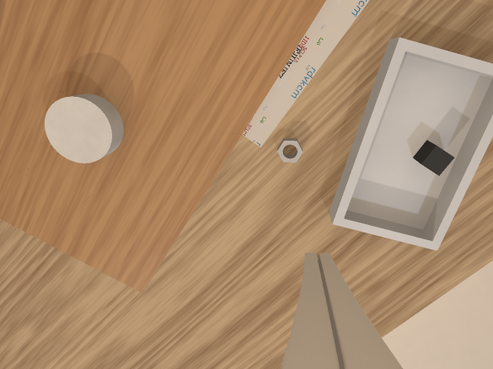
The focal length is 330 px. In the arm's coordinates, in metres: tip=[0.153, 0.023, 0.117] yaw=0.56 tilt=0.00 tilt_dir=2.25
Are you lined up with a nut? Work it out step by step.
Nut: pixel (290, 157)
Spot straight below the gripper: (297, 147)
Error right in the image ≈ -0.005 m
Error up in the image ≈ -0.010 m
Image right, in the arm's axes = (cos(yaw), sin(yaw)) = (cos(0.56), sin(0.56)) = (0.847, 0.531)
Image up, in the arm's axes = (-sin(yaw), cos(yaw)) = (-0.531, 0.847)
Move = error right × image right + error up × image up = -0.005 × (0.847, 0.531) + (-0.010) × (-0.531, 0.847) = (0.001, -0.011) m
Target = tip + move = (0.153, 0.023) + (0.001, -0.011) = (0.154, 0.012) m
Length of the move = √(0.001² + (-0.011)²) = 0.011 m
Lined up (within 0.02 m)? 0.011 < 0.02, so yes
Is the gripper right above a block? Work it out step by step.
Block: pixel (433, 157)
Spot straight below the gripper: (297, 147)
Error right in the image ≈ 0.110 m
Error up in the image ≈ -0.003 m
Image right, in the arm's axes = (cos(yaw), sin(yaw)) = (cos(0.56), sin(0.56)) = (0.847, 0.531)
Image up, in the arm's axes = (-sin(yaw), cos(yaw)) = (-0.531, 0.847)
Move = error right × image right + error up × image up = 0.110 × (0.847, 0.531) + (-0.003) × (-0.531, 0.847) = (0.095, 0.056) m
Target = tip + move = (0.153, 0.023) + (0.095, 0.056) = (0.248, 0.079) m
Length of the move = √(0.095² + 0.056²) = 0.110 m
Lined up (within 0.02 m)? 0.110 ≥ 0.02, so no
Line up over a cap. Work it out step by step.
Cap: pixel (83, 127)
Spot straight below the gripper: (297, 147)
Error right in the image ≈ -0.175 m
Error up in the image ≈ 0.018 m
Image right, in the arm's axes = (cos(yaw), sin(yaw)) = (cos(0.56), sin(0.56)) = (0.847, 0.531)
Image up, in the arm's axes = (-sin(yaw), cos(yaw)) = (-0.531, 0.847)
Move = error right × image right + error up × image up = -0.175 × (0.847, 0.531) + 0.018 × (-0.531, 0.847) = (-0.158, -0.078) m
Target = tip + move = (0.153, 0.023) + (-0.158, -0.078) = (-0.005, -0.055) m
Length of the move = √((-0.158)² + (-0.078)²) = 0.176 m
Lined up already (within 0.02 m)? 0.176 ≥ 0.02, so no
